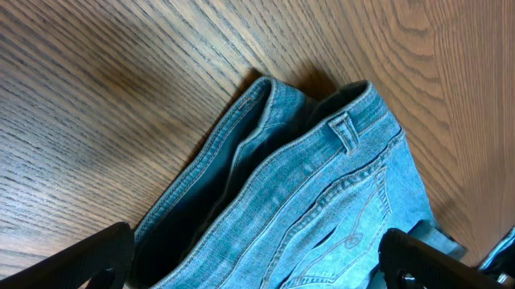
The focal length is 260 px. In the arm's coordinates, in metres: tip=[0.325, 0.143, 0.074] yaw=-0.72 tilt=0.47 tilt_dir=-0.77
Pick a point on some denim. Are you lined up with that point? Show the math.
Denim: at (274, 213)
Spot straight below the gripper: (194, 141)
Gap right in the image ≈ 0.042 m
Gap up in the image ≈ -0.051 m
Image right, in the arm's axes = (cos(yaw), sin(yaw)) = (cos(-0.72), sin(-0.72)) = (0.752, -0.659)
Image up, in the arm's axes = (-sin(yaw), cos(yaw)) = (0.659, 0.752)
Move = gap right · image right + gap up · image up = 0.042 · (0.752, -0.659) + (-0.051) · (0.659, 0.752) = (-0.002, -0.066) m
Goal = tip + move = (0.325, 0.143) + (-0.002, -0.066) = (0.323, 0.077) m
Distance to move = √((-0.002)² + (-0.066)²) = 0.066 m
Lined up (within 0.02 m)? 0.066 ≥ 0.02, so no
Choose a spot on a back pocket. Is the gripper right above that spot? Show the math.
Back pocket: at (327, 242)
Spot straight below the gripper: (194, 141)
Gap right in the image ≈ 0.110 m
Gap up in the image ≈ -0.121 m
Image right, in the arm's axes = (cos(yaw), sin(yaw)) = (cos(-0.72), sin(-0.72)) = (0.752, -0.659)
Image up, in the arm's axes = (-sin(yaw), cos(yaw)) = (0.659, 0.752)
Move = gap right · image right + gap up · image up = 0.110 · (0.752, -0.659) + (-0.121) · (0.659, 0.752) = (0.003, -0.163) m
Goal = tip + move = (0.325, 0.143) + (0.003, -0.163) = (0.328, -0.020) m
Distance to move = √(0.003² + (-0.163)²) = 0.163 m
Lined up (within 0.02 m)? 0.163 ≥ 0.02, so no
